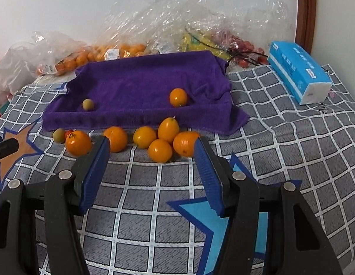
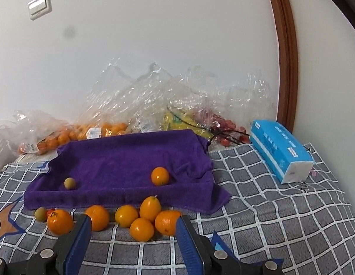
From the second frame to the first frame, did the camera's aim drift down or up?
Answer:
Down
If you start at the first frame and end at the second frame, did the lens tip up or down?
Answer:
Up
